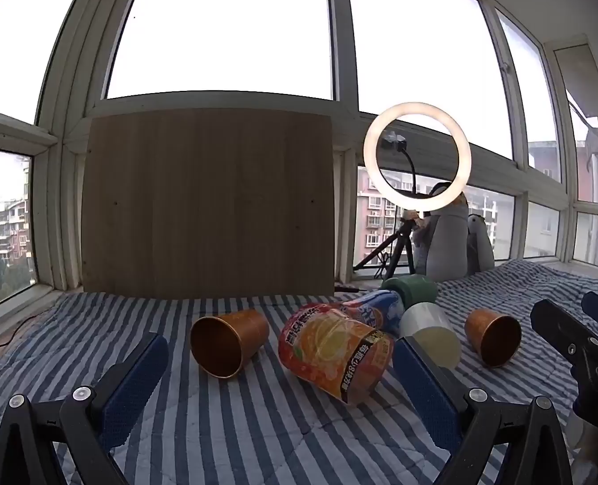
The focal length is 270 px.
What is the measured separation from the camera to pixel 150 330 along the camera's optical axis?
1.130 ft

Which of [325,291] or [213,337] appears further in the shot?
[325,291]

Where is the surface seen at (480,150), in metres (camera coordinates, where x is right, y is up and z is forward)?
(0.656, 0.337, 0.790)

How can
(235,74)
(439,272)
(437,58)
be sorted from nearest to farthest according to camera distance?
(235,74) < (439,272) < (437,58)

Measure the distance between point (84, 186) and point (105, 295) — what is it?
0.781 feet

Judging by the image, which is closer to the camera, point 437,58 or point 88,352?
point 88,352

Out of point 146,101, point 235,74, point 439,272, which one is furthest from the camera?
point 439,272

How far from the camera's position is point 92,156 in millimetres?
437

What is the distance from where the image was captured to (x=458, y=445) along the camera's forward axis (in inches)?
1.92

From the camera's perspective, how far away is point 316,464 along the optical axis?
157 mm

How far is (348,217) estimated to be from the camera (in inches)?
25.99

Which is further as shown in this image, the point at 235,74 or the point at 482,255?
the point at 482,255

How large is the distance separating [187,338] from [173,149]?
0.367 metres

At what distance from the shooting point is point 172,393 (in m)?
0.224

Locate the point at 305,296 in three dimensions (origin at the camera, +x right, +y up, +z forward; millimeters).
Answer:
(13, -103, 520)

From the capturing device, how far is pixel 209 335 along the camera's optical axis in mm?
297

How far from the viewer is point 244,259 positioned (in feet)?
1.740

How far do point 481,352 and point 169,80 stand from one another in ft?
2.617

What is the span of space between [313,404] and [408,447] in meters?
0.103

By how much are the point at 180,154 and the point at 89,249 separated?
27.4 cm

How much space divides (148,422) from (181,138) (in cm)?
49.9

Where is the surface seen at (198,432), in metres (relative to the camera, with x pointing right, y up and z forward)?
(-0.083, -0.160, 0.179)

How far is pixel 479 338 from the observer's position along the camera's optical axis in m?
0.283
